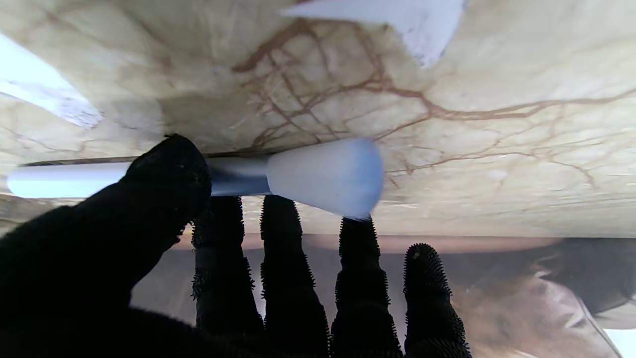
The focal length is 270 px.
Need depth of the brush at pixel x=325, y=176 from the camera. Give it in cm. 8.9 centimeters
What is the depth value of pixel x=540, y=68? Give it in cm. 5.1 centimeters
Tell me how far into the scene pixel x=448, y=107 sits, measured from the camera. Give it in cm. 6.5 centimeters
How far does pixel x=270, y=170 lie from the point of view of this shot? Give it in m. 0.101 meters
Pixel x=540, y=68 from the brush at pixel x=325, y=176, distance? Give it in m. 0.058 meters
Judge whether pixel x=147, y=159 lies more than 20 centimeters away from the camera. no
